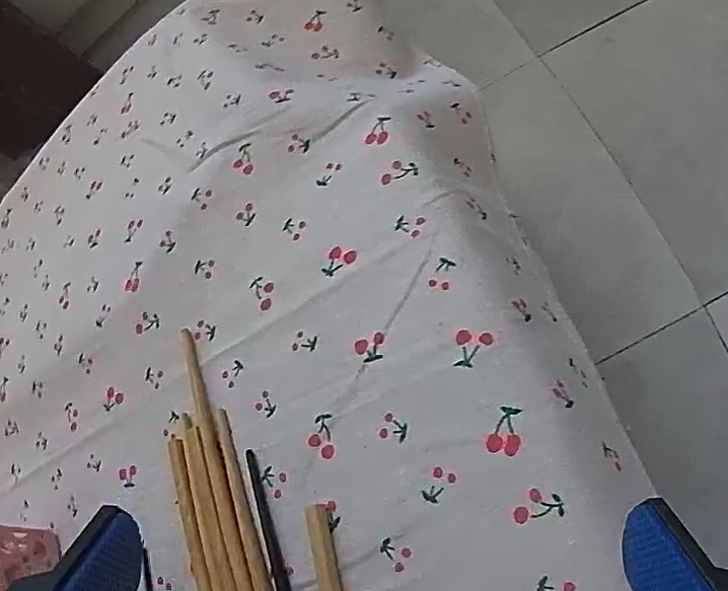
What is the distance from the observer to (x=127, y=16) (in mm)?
1067

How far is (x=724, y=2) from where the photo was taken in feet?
1.600

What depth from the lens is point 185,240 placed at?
318 millimetres

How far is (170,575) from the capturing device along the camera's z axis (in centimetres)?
26.4

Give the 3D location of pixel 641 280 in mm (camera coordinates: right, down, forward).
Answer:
(217, -14, 457)

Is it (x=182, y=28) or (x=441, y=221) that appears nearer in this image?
(x=441, y=221)

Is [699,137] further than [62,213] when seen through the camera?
Yes

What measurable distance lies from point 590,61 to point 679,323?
0.271 metres

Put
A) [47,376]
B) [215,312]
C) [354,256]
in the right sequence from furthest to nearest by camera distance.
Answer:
[47,376] → [215,312] → [354,256]

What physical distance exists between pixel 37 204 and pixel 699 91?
55.9 cm

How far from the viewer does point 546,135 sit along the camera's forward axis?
21.36 inches

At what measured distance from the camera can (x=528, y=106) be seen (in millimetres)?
561

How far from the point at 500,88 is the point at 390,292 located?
1.339 ft

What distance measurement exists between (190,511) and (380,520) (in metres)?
0.096

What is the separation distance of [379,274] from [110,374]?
168 mm

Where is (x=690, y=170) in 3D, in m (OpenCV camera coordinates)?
(0.269, -0.108, 0.462)

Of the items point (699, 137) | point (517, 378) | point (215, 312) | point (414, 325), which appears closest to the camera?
point (517, 378)

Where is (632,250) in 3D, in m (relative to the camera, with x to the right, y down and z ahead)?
(0.214, -0.038, 0.469)

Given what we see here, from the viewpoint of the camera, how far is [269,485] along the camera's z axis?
0.253 m

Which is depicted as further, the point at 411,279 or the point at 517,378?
the point at 411,279

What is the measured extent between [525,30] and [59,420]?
55.4 centimetres

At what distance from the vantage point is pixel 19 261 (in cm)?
42.0

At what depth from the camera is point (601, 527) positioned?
0.184 meters
